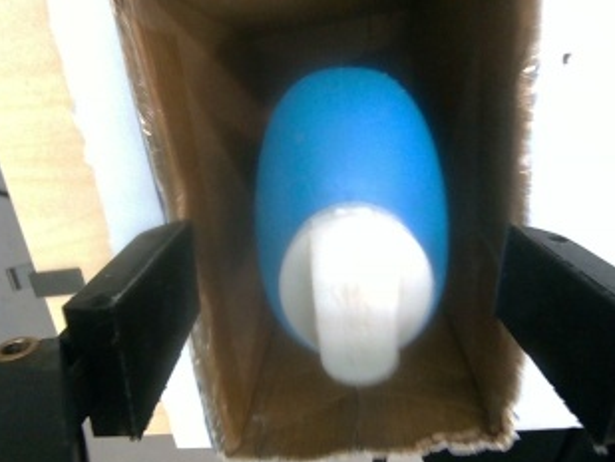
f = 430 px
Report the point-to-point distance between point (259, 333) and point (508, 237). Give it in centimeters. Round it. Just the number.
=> 13
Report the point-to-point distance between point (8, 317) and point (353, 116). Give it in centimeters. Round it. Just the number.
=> 130
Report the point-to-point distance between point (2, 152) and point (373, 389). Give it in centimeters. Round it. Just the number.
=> 31
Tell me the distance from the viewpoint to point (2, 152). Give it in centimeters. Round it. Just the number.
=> 31
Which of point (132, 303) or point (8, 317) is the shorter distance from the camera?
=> point (132, 303)
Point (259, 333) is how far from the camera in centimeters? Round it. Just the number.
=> 19
